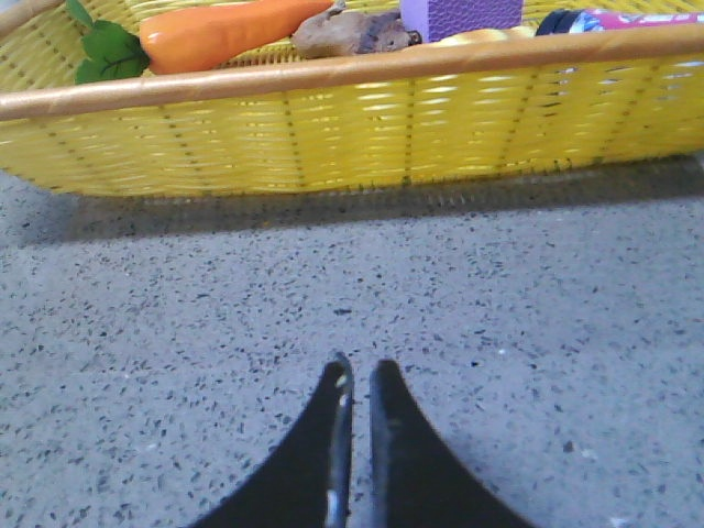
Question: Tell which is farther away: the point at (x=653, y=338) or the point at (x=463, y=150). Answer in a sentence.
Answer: The point at (x=463, y=150) is further.

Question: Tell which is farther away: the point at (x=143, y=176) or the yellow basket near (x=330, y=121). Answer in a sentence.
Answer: The point at (x=143, y=176) is further.

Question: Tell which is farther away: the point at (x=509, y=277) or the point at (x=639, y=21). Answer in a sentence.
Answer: The point at (x=639, y=21) is further.

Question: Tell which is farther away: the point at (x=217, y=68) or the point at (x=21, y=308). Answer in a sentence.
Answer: The point at (x=217, y=68) is further.

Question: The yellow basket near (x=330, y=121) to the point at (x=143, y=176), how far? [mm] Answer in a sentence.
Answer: It comes to 90 millimetres.

